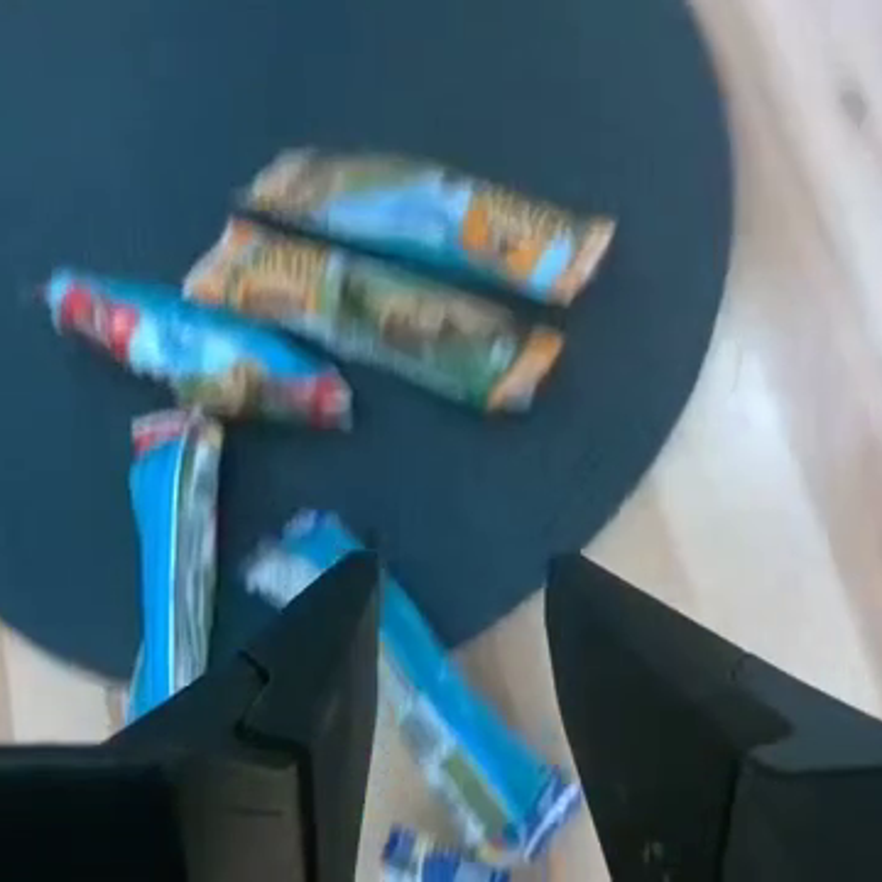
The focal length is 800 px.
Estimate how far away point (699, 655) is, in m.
0.074
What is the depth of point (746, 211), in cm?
27.7
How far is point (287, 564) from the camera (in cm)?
26.9
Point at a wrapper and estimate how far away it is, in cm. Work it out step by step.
Position in the image: (398, 322)
Edge pixels: (357, 359), (391, 267)
Apparent size = √((391 − 357)² + (359 − 267)²) = 98 px
True size ≈ 3.6 cm
Depth = focal length × true size ÷ apparent size = 800 × 3.6 ÷ 98 = 29.4 cm
